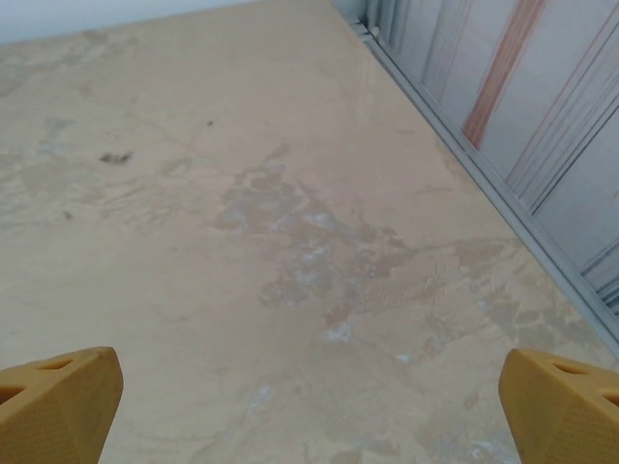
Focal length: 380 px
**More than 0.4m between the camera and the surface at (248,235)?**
no

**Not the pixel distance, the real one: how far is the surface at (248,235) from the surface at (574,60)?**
0.303m

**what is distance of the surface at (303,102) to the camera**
0.423m

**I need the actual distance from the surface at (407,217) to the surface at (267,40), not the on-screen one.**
0.322m

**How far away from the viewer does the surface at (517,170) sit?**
0.392m

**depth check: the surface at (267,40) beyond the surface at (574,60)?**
yes

